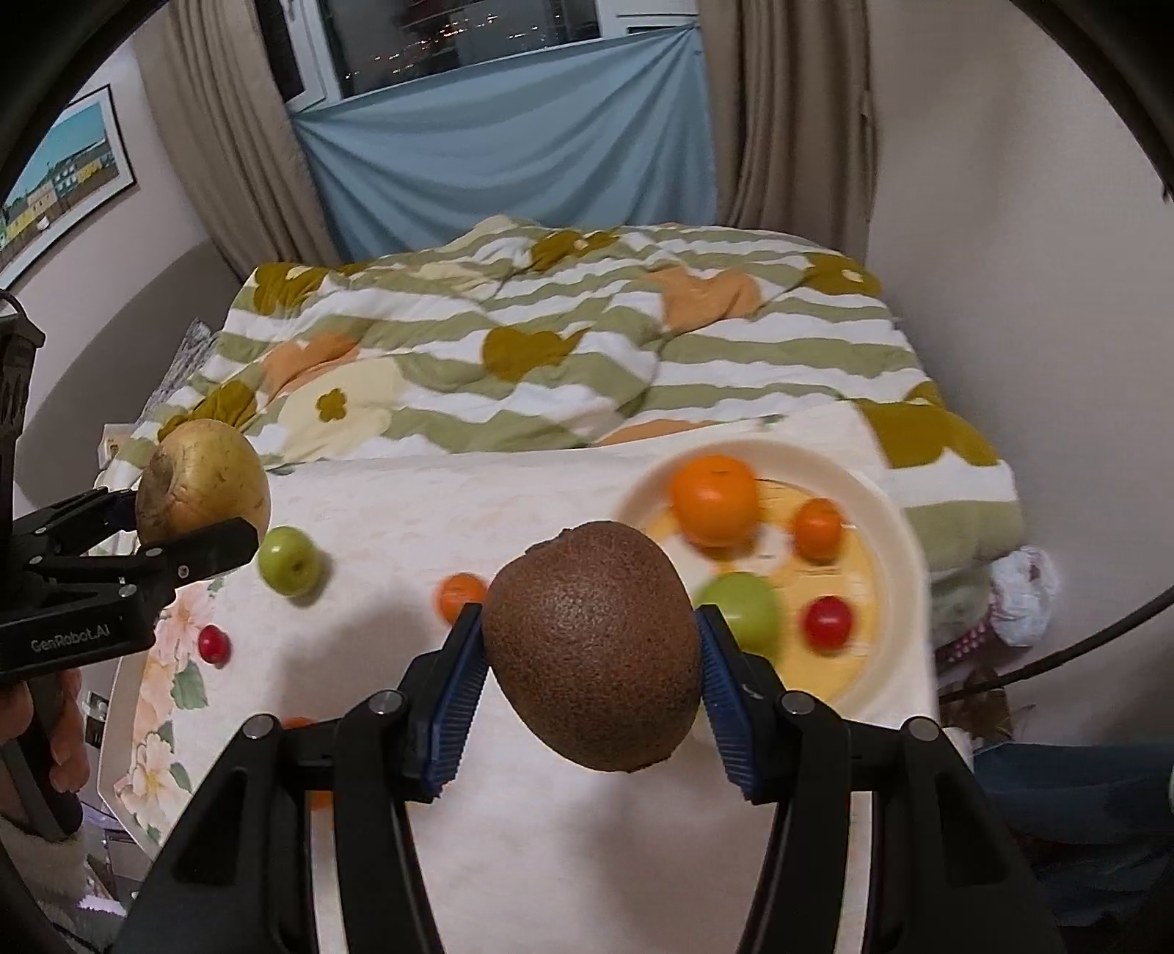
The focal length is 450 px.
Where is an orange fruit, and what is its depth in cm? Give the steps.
Position in the image: (711, 492)
Edges: (710, 455), (718, 548)
Size in the image = sqrt((718 - 710)**2 + (548 - 455)**2) = 93 px
True size ~ 5.5 cm
Distance from the camera = focal length * true size / size in the image = 450 * 5.5 / 93 = 26.6 cm
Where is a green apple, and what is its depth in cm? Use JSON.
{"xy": [287, 558], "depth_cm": 27.1}
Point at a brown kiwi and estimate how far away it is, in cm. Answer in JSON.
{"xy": [593, 643], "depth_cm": 9.1}
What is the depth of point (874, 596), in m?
0.233
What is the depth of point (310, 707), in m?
0.244
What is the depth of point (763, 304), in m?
0.754
